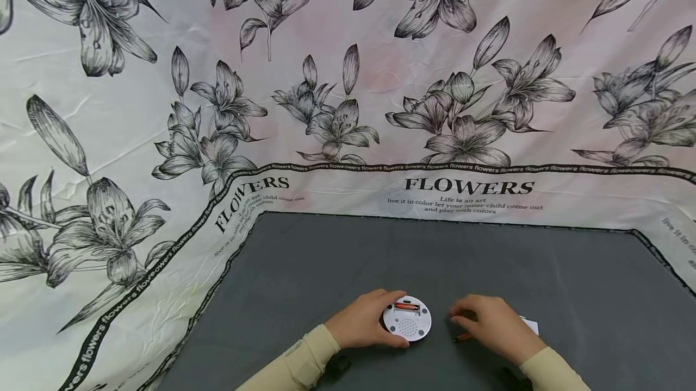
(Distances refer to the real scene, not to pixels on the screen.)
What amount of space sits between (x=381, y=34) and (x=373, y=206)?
1.522 feet

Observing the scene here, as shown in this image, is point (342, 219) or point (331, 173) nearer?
point (331, 173)

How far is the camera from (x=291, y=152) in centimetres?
68.0

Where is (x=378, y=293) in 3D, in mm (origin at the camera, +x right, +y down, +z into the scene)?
(70, 213, 519)

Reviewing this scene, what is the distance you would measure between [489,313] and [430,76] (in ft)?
1.58

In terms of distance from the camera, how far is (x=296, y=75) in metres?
0.55

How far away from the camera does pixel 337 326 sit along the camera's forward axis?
446mm

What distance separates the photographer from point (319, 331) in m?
0.44

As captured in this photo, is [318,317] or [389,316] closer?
[389,316]

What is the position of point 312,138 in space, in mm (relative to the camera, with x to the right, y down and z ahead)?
(-74, -153, 634)

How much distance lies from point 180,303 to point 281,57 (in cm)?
56.7

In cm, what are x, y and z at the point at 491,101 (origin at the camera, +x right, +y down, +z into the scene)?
(30.1, -21.1, 53.4)

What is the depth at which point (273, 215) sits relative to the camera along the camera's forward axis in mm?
855

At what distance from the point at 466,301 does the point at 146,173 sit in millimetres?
583

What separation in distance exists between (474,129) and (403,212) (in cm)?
30.8

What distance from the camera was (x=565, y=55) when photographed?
468mm

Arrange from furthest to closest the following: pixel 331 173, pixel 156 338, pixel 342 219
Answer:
pixel 342 219 > pixel 331 173 > pixel 156 338

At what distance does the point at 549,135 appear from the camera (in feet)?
1.80

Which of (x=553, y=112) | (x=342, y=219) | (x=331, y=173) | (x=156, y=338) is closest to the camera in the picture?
(x=156, y=338)

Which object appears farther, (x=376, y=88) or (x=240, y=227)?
(x=240, y=227)

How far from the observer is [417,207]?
0.74 m

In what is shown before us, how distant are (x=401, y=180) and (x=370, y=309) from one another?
1.194ft

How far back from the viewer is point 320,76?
544 millimetres
